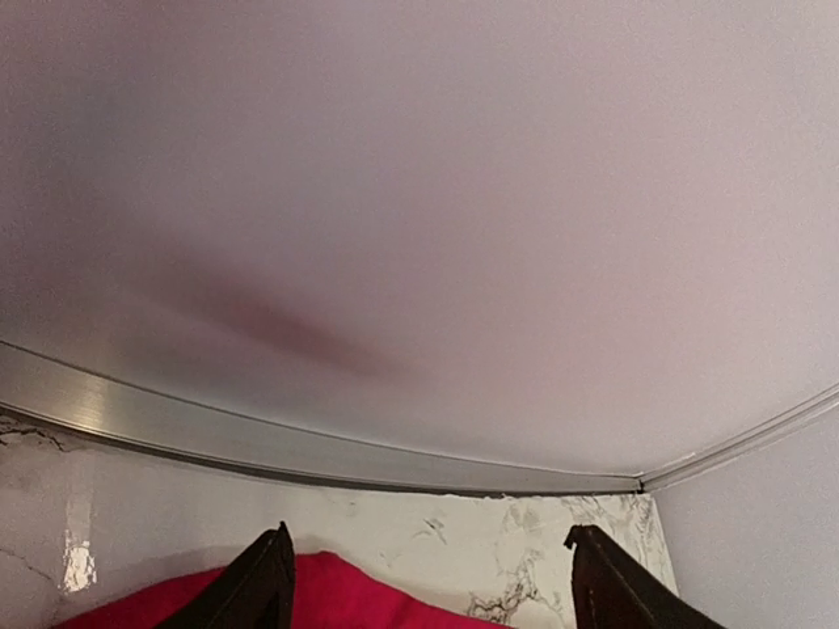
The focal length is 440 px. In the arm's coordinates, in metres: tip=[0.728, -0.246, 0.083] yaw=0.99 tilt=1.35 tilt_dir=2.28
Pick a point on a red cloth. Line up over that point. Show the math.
Red cloth: at (336, 596)
Going straight down, the gripper lands at: (263, 578)
Error right in the image ≈ 0.028 m
Error up in the image ≈ -0.001 m
Image right, in the arm's axes = (cos(yaw), sin(yaw)) = (cos(0.99), sin(0.99)) = (0.549, 0.836)
Image up, in the arm's axes = (-sin(yaw), cos(yaw)) = (-0.836, 0.549)
Move = error right · image right + error up · image up = 0.028 · (0.549, 0.836) + (-0.001) · (-0.836, 0.549) = (0.016, 0.023) m
Goal = tip + move = (0.728, -0.246) + (0.016, 0.023) = (0.744, -0.223) m
Length of the move = √(0.016² + 0.023²) = 0.028 m
Lined up to begin with (within 0.02 m)? 0.028 ≥ 0.02, so no
